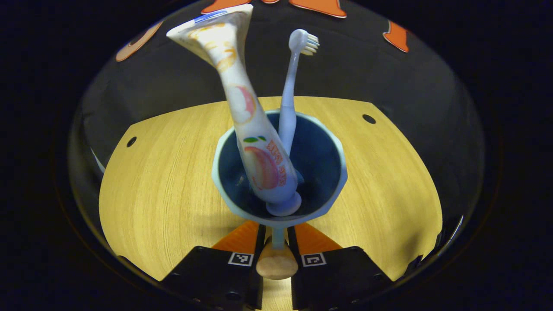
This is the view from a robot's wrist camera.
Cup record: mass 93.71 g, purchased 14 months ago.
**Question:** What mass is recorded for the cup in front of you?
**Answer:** The cup's recorded mass is 93.71 g.

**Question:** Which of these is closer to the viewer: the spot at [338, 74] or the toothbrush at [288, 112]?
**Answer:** the toothbrush at [288, 112]

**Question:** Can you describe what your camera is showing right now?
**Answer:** A cup holding a toothbrush and a white tube with peach-like pictures sits on a light wood-grain surface, with the gripper's black and orange fingers at the bottom of the view.

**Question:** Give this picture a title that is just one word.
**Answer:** Toothbrushing

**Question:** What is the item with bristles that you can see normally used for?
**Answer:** Brushing teeth

